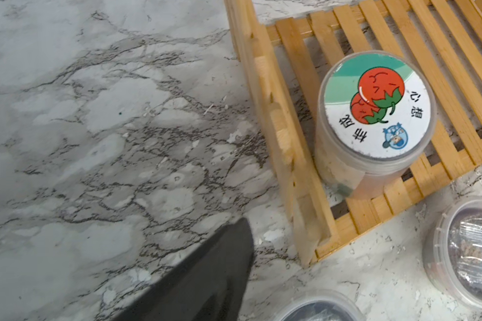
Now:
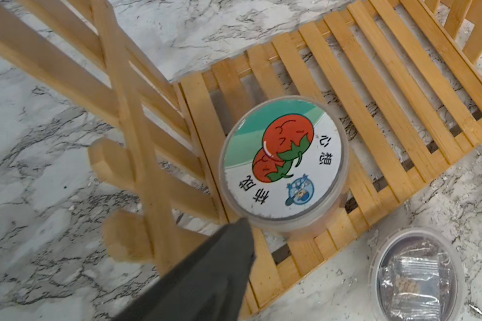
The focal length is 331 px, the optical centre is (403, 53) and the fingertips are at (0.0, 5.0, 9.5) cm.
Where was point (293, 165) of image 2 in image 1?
[387, 113]
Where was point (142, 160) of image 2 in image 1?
[275, 75]
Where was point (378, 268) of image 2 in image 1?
[447, 230]
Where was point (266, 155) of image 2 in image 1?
[362, 99]
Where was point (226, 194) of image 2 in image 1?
[326, 128]
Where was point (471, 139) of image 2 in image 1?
out of view
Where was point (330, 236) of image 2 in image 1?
[386, 200]
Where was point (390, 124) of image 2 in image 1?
[443, 105]
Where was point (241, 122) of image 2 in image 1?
[338, 66]
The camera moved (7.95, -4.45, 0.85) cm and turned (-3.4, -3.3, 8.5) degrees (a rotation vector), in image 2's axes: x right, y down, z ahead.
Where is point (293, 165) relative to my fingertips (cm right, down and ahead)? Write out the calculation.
Match in image 1: (387, 113)
Lens distortion: small
Without the rotation = (387, 113) rotated by (3.4, 3.3, -8.5) degrees = (414, 93)
Disparity in x = 414 − 293 = 121 px
Pixels from centre = 414 − 403 = 11 px
Depth = (focal length × move right − pixels from centre × move ahead) / disparity = (331 × 7.95 − 11 × 0.85) / 121 = (2631.45 − 9.35) / 121 = 2622.1 / 121 = 21.7 cm
Right of the camera ≈ -7.3 cm
Down from the camera ≈ 6.9 cm
Offset = (right, down, depth) − fingertips = (-7.3, 6.9, 21.7) − (0.0, 5.0, 9.5) = (-7.3, 1.9, 12.2) cm
Is that point where the fingertips would close? no
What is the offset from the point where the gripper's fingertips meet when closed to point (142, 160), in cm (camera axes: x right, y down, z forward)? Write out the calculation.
Match in image 1: (275, 75)
Lens distortion: small
Without the rotation = (275, 75) rotated by (3.4, 3.3, -8.5) degrees = (300, 72)
Disparity in x = 300 − 142 = 158 px
Pixels from centre = 300 − 403 = -103 px
Depth = (focal length × move right − pixels from centre × move ahead) / disparity = (331 × 7.95 − (-103) × 0.85) / 158 = (2631.45 − (-87.55)) / 158 = 2719 / 158 = 17.2 cm
Right of the camera ≈ -13.6 cm
Down from the camera ≈ 5.2 cm
Offset = (right, down, depth) − fingertips = (-13.6, 5.2, 17.2) − (0.0, 5.0, 9.5) = (-13.6, 0.2, 7.7) cm
Is that point where the fingertips would close? no
